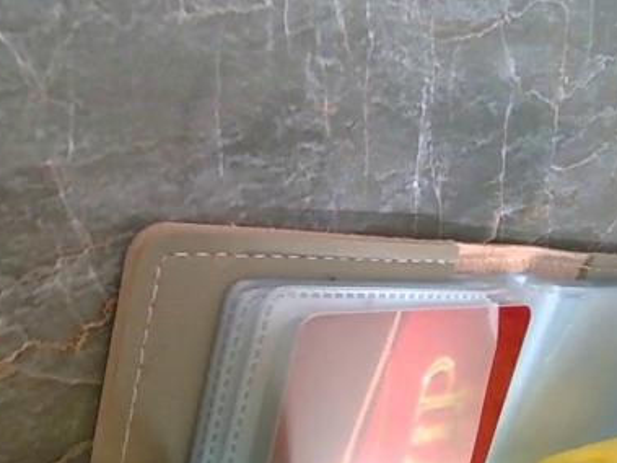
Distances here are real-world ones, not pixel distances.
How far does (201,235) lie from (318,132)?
2.3 centimetres

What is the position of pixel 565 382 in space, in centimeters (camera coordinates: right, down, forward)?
(5.5, 3.3, 14.5)

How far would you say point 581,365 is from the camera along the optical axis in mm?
147

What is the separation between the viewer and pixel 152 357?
0.083m

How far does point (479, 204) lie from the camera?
120mm

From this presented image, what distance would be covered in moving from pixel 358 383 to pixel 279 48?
0.052m

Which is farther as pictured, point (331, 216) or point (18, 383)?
point (331, 216)

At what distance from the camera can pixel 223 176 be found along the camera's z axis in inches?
3.31

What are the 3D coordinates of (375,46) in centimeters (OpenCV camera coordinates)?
(0.9, -2.6, 9.3)

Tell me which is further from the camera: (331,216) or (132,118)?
(331,216)

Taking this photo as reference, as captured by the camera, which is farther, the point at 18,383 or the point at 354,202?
the point at 354,202

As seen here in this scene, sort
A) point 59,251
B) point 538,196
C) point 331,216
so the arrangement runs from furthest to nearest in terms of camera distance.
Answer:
1. point 538,196
2. point 331,216
3. point 59,251

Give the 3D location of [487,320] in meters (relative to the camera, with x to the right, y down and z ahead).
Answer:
(0.031, 0.016, 0.118)

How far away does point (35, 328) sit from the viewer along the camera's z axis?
0.073 m

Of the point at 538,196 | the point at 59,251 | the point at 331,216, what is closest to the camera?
the point at 59,251

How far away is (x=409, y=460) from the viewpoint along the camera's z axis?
0.116 meters

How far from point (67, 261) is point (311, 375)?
0.040 meters

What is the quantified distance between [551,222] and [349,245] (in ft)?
0.188

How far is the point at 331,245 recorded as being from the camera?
3.79 inches

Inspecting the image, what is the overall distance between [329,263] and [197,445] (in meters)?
0.033

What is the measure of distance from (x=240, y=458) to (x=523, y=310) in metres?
0.063

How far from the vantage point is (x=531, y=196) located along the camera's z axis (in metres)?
0.129

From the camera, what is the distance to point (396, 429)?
11.1 cm
